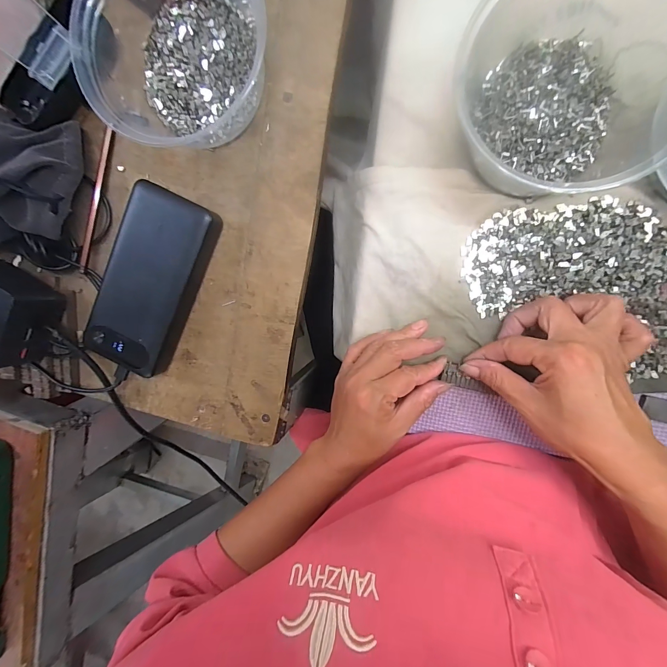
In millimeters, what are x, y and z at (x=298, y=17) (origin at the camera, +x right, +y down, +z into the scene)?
(-27, -242, 249)

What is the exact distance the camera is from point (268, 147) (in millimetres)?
267

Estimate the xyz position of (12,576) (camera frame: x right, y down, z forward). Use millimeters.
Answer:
(-413, 312, 419)

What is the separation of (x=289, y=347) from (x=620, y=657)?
0.831 ft

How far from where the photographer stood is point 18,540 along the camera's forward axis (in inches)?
16.20

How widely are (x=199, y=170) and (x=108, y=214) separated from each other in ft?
0.32

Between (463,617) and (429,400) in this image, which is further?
(429,400)

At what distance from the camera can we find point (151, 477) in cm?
119.7

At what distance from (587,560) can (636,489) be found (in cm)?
5.3

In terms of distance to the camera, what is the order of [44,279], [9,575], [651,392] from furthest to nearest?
1. [9,575]
2. [44,279]
3. [651,392]

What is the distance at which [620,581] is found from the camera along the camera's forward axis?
6.79 inches

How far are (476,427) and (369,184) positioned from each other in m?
0.24

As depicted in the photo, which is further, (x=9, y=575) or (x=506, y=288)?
(x=9, y=575)

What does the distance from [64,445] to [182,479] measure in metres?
0.99

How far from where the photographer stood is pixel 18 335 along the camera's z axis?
28.1 cm

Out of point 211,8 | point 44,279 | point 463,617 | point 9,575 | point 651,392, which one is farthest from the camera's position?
point 9,575

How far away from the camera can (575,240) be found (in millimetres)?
253

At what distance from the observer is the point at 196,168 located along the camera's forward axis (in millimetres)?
277

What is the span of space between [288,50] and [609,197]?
0.894ft

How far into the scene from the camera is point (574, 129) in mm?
245

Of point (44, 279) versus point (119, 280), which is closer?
point (119, 280)

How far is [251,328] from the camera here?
291 mm

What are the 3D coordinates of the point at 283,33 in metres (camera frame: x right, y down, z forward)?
(-0.038, -0.231, 0.251)
